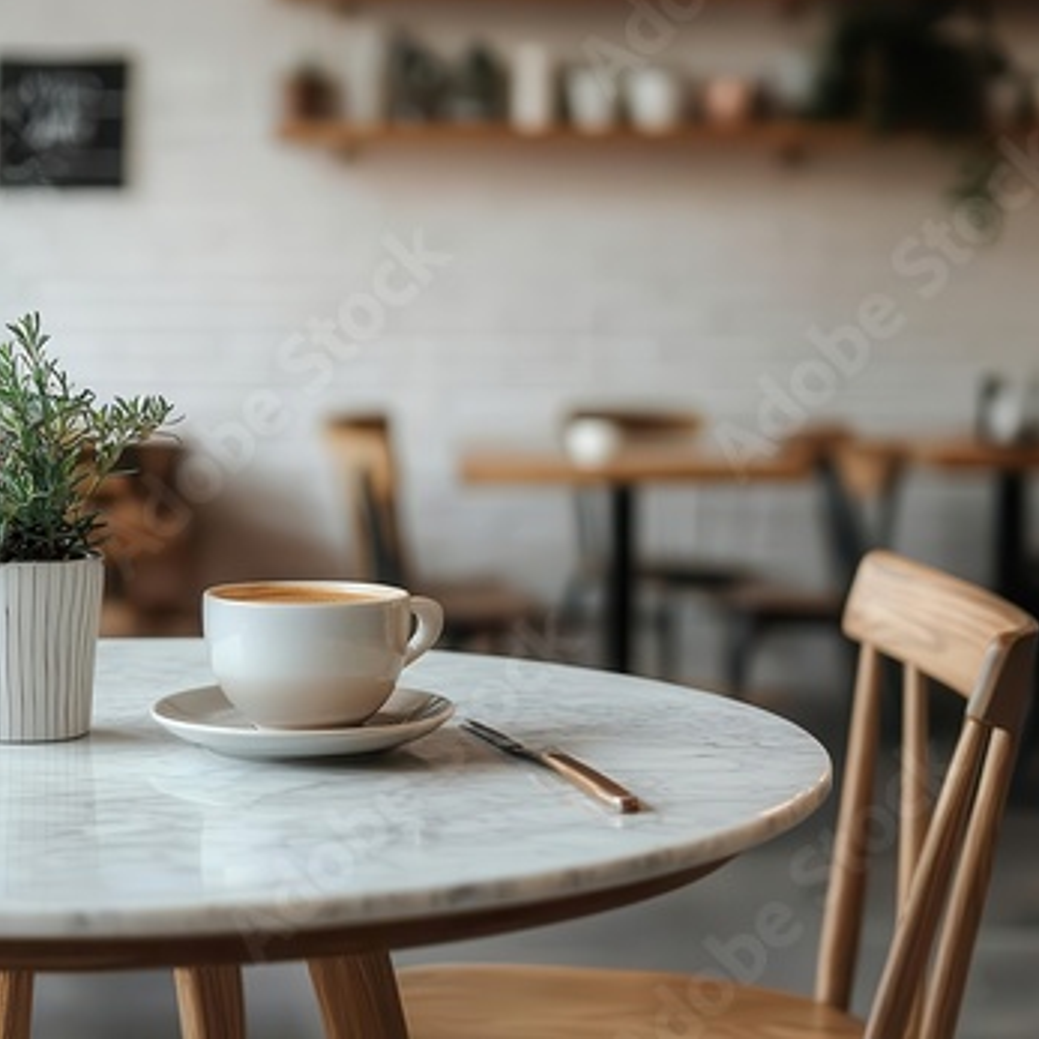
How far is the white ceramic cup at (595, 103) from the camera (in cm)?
568.4
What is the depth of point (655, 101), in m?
5.668
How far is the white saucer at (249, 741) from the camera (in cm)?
134.6
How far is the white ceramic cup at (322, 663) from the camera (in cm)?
134.1
